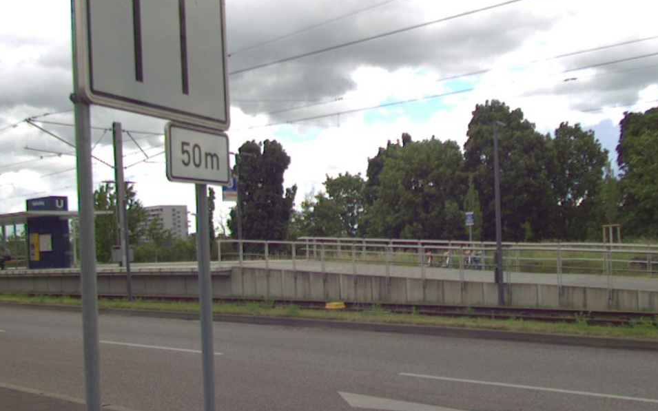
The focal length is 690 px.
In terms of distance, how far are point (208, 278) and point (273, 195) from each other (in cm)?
3355

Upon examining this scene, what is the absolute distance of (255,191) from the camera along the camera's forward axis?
5749cm

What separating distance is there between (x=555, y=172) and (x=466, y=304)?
28312 millimetres

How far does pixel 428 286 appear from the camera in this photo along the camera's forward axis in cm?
1926

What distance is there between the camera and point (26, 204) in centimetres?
3569

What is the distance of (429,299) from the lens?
19273 mm

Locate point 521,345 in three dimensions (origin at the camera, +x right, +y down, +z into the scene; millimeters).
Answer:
(2892, 2049, 10230)

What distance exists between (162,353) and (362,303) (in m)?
10.7

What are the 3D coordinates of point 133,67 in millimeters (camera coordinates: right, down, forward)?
(-1035, -710, 3677)

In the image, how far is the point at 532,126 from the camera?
45800 millimetres

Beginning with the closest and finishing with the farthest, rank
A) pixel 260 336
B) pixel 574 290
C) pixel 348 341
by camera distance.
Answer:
pixel 348 341 → pixel 260 336 → pixel 574 290

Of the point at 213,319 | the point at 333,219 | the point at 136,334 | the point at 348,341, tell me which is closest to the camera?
the point at 348,341

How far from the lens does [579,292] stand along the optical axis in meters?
16.8

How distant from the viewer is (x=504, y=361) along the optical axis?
8.78m

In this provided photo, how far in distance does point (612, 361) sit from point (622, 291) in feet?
27.3

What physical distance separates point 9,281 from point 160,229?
58.8ft

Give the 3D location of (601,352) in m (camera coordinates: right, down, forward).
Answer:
(3.68, 1.94, 9.19)

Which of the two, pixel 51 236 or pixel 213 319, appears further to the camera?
pixel 51 236

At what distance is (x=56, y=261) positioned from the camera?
3424 cm

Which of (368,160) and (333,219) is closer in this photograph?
(333,219)

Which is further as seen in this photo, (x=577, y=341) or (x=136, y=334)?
(x=136, y=334)

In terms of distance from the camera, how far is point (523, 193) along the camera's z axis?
42.6 metres

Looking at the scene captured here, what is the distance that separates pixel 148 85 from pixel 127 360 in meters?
6.71
